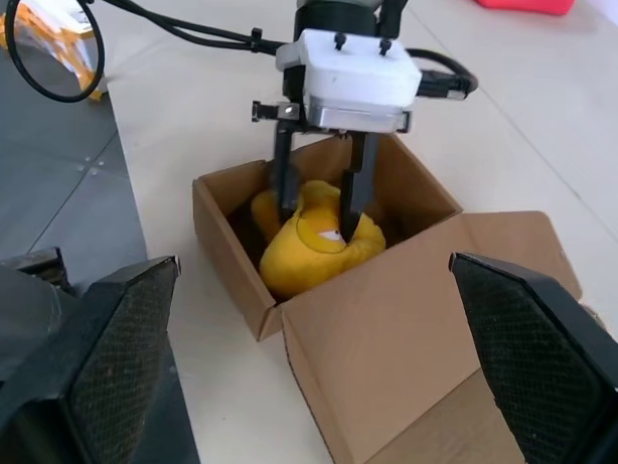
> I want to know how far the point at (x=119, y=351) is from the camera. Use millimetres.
Close to 66 millimetres.
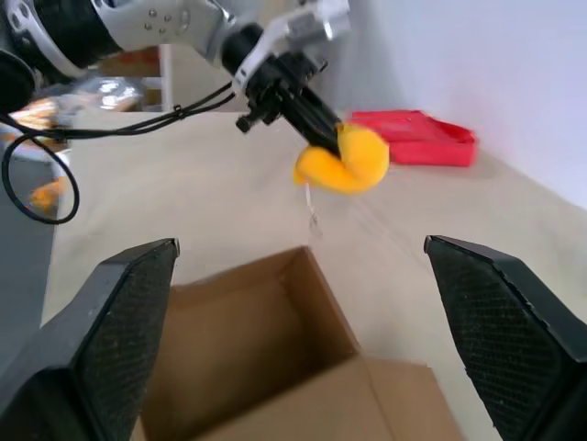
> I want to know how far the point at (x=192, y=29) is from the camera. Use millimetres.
Close to 301 millimetres.
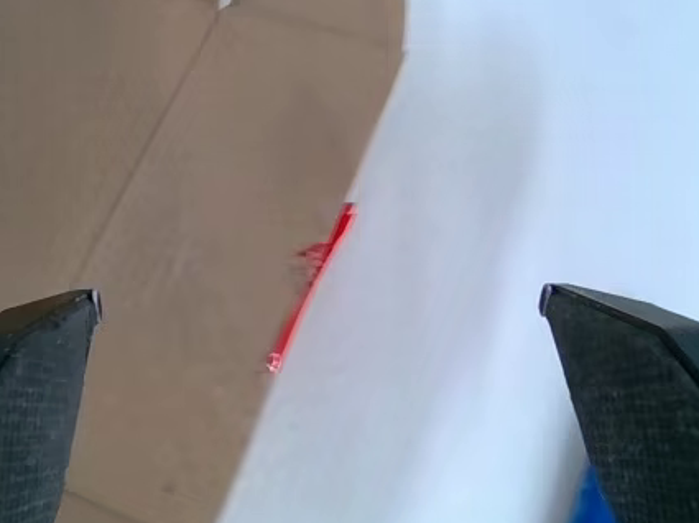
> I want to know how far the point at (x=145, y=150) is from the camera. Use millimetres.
Close to 186 millimetres.
